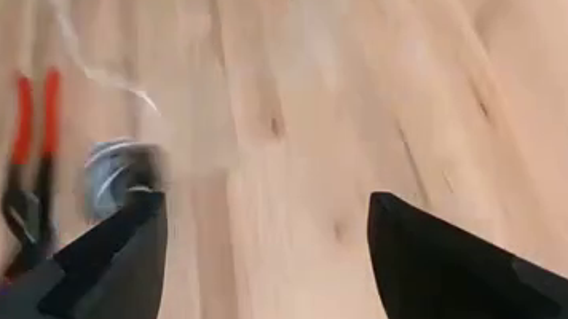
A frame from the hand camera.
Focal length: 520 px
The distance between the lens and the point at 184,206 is 16.8 inches.
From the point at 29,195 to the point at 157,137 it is 5.0 inches.
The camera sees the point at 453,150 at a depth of 16.3 inches.
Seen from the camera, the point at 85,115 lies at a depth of 19.0 inches.
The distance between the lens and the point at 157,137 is 18.1 inches.
